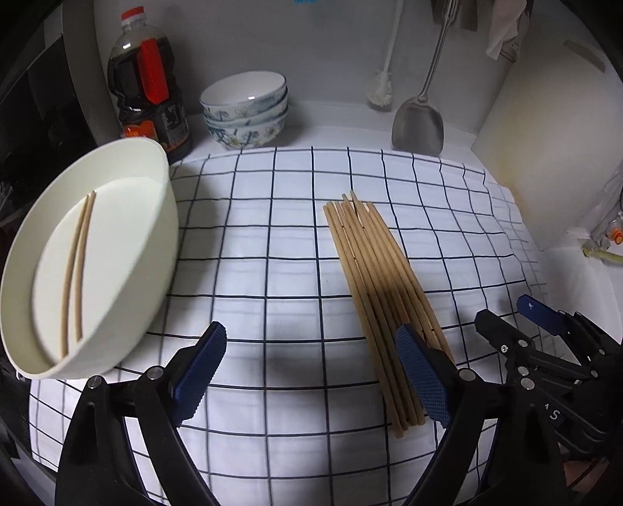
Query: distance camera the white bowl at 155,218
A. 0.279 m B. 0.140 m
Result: B
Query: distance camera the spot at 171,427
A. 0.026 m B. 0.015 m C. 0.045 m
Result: C
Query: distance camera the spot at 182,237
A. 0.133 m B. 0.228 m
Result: B
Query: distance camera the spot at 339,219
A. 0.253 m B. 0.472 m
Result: A
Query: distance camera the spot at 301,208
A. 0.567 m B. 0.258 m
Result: B
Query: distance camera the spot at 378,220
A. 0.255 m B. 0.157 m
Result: A
